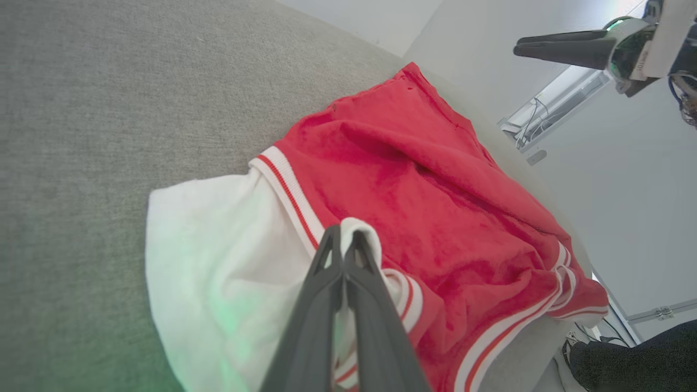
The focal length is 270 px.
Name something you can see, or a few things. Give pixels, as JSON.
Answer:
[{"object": "white sleeve", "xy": [217, 261]}]

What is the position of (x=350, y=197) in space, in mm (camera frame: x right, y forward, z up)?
(3, 161, -6)

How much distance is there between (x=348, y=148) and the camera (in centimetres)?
18.3

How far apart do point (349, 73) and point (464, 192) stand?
151mm

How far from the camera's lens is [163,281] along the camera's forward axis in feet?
0.32

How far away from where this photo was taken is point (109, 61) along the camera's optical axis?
0.435 ft

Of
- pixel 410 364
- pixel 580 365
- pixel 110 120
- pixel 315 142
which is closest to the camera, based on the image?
pixel 410 364

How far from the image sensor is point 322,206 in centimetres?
14.0

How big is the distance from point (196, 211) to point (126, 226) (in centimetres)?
2.5

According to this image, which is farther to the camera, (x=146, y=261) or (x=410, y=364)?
(x=146, y=261)

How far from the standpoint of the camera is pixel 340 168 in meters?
0.17

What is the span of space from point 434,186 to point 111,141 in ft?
0.67

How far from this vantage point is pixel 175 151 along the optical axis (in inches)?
4.94

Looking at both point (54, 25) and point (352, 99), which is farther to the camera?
point (352, 99)

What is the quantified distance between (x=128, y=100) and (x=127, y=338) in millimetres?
105

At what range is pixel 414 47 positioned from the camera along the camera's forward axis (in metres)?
0.70

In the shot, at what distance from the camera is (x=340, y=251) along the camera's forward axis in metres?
0.08

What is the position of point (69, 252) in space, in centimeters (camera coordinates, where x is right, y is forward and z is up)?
(-9.6, 8.9, -2.3)
